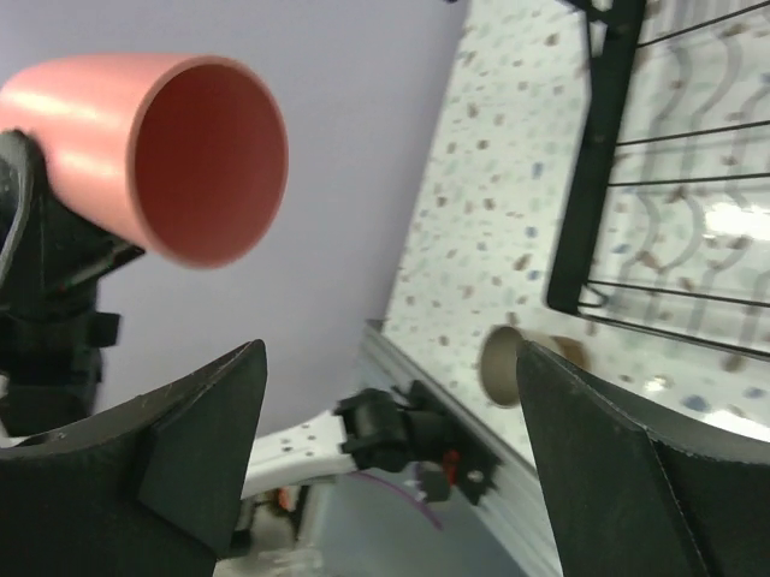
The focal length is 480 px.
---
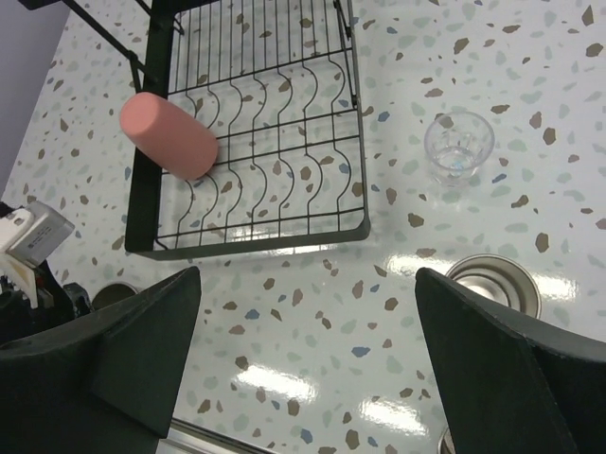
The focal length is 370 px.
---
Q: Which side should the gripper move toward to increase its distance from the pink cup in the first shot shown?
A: right
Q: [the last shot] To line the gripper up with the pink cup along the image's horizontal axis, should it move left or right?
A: left
